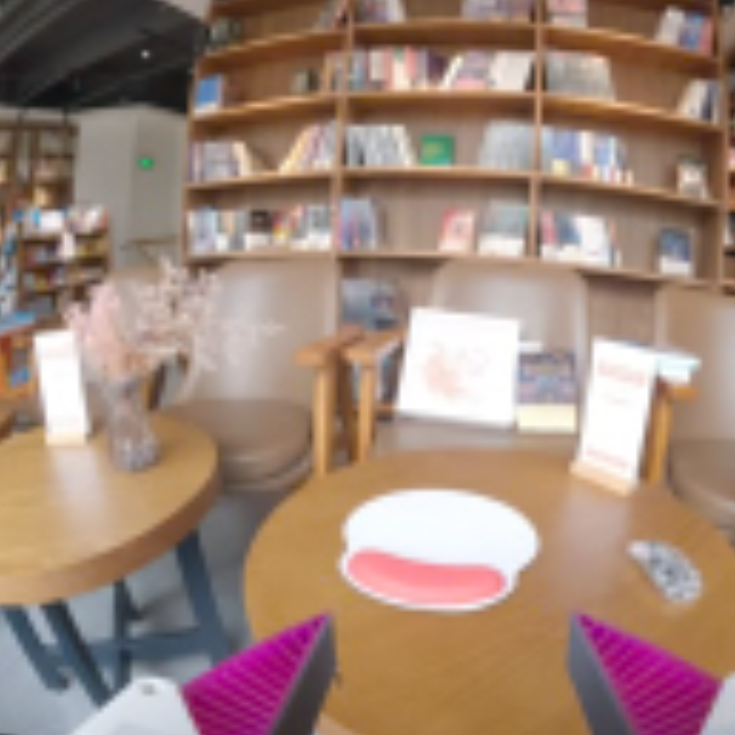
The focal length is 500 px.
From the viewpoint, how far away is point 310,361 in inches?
43.18

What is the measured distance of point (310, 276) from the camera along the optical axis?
4.910ft

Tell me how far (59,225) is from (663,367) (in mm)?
5837

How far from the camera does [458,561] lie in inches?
20.55

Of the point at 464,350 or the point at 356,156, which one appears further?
the point at 356,156

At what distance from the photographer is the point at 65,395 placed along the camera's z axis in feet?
2.83

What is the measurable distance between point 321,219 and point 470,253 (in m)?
0.73

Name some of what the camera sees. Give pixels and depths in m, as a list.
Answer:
- round wooden table (475, 652): 0.388 m
- small dark mouse (663, 566): 0.461 m

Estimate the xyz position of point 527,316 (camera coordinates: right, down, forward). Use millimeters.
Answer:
(436, -150, 1335)

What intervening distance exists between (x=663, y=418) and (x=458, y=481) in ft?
1.80

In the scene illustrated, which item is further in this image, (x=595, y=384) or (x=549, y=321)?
(x=549, y=321)

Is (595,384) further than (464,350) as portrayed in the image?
No

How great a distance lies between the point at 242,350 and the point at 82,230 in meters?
4.95

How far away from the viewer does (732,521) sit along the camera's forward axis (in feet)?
2.56

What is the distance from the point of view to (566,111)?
6.461ft

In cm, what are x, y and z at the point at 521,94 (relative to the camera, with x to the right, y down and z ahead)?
(60.2, -121.9, 186.7)

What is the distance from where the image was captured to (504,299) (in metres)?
1.36

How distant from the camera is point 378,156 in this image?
2.17m
